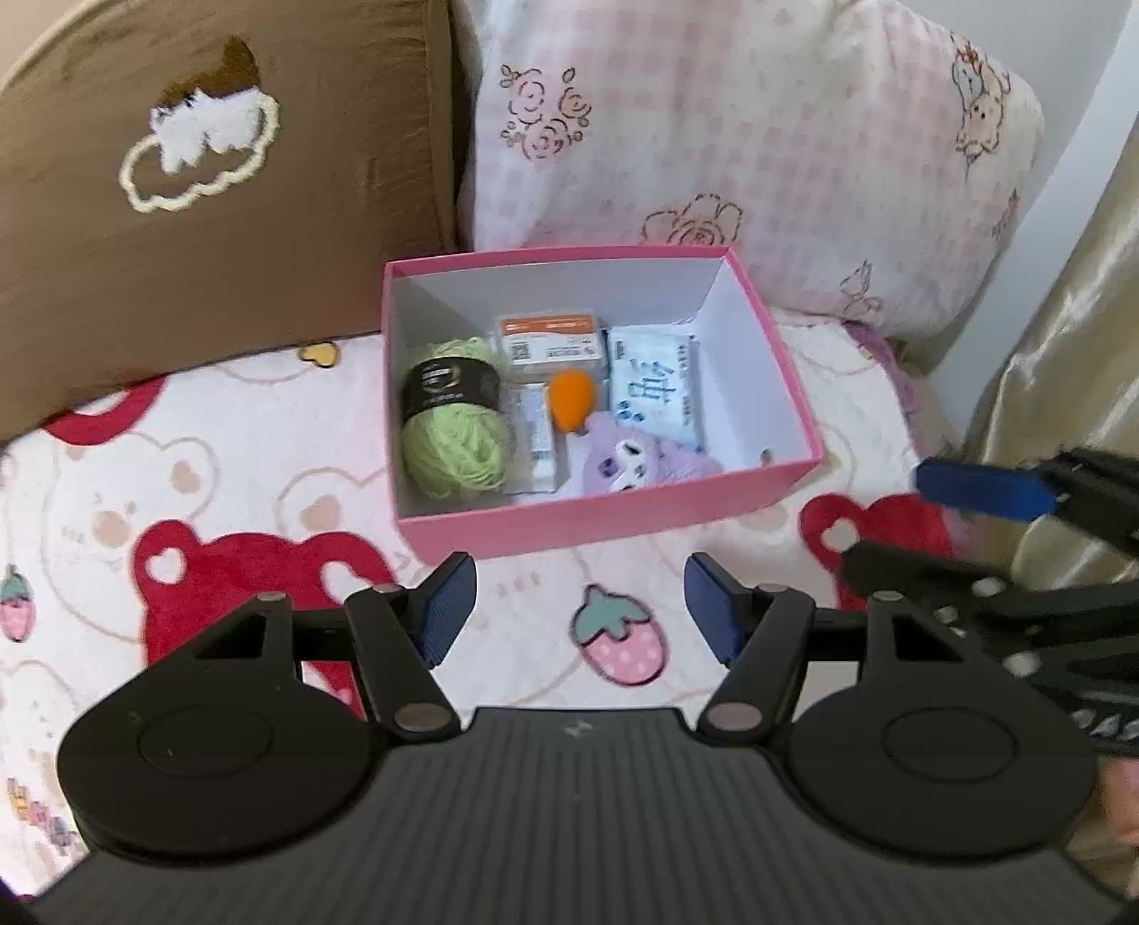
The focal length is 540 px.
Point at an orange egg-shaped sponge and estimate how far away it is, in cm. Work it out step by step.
Pixel: (570, 399)
Edges: (567, 368), (578, 431)
Span in pixels = √((578 − 567)² + (431 − 368)²) = 64 px
True span ≈ 5.3 cm
Distance = focal length × true span / span in pixels = 540 × 5.3 / 64 = 44.7 cm
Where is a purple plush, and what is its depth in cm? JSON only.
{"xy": [633, 462], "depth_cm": 41.4}
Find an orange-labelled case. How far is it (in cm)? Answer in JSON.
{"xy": [548, 339], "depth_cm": 44.9}
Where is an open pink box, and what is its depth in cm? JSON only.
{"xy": [598, 524], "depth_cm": 37.0}
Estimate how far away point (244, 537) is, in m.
0.374
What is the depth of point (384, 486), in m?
0.418
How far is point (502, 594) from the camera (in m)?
0.399
